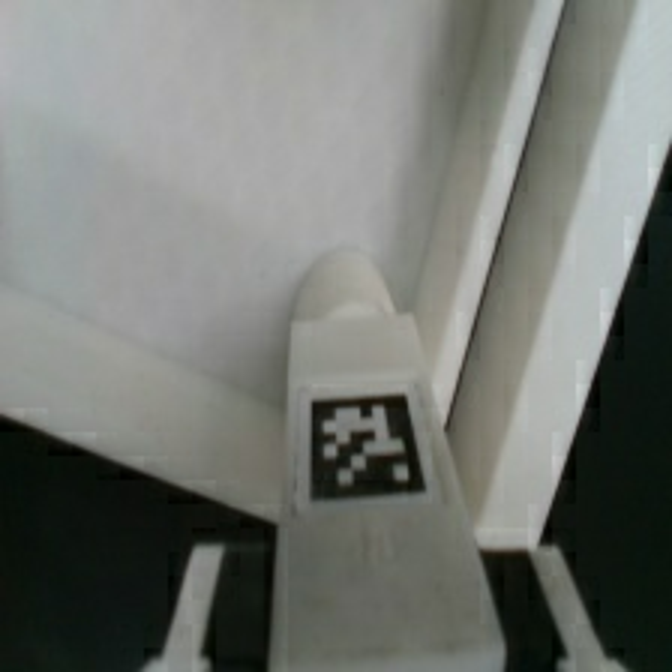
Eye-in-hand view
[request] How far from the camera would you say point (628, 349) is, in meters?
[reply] 0.170 m
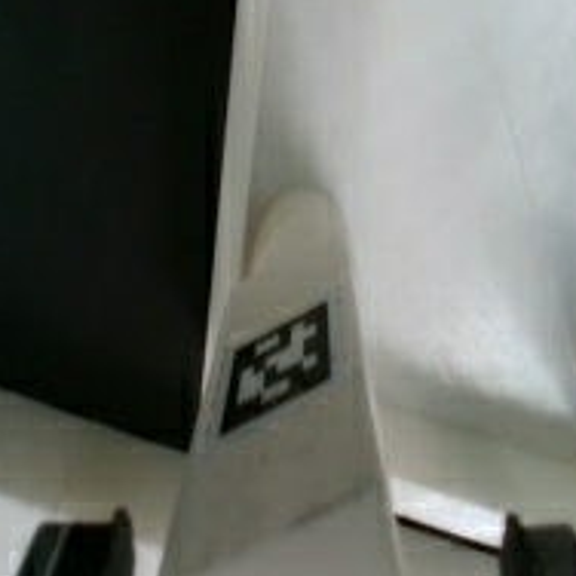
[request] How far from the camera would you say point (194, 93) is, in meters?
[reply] 0.143 m
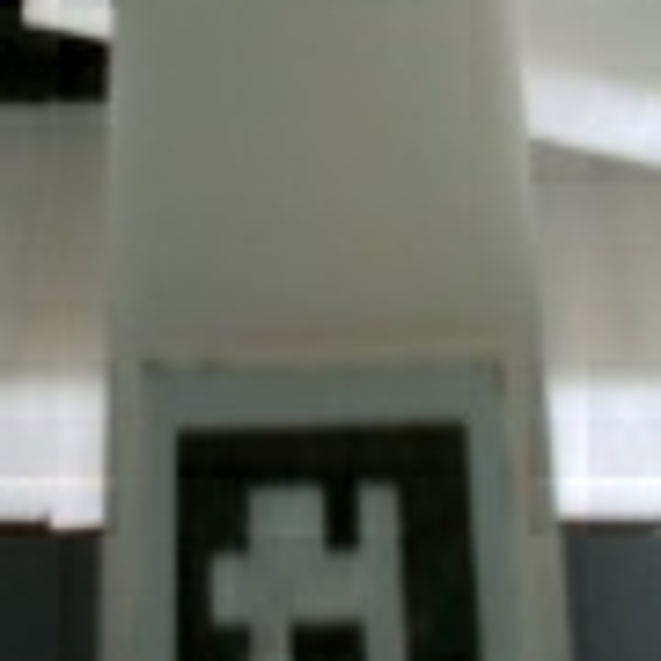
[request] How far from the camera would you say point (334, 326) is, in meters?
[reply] 0.078 m
